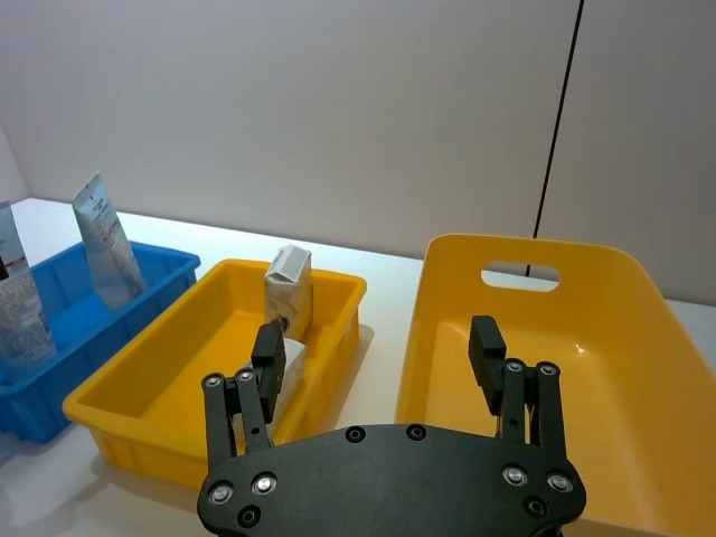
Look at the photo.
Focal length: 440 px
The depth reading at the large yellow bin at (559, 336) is 49 cm.
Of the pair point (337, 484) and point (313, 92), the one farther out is point (313, 92).
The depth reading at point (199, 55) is 61 cm.
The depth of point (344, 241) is 70 cm.
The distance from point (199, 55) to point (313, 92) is 17 cm.
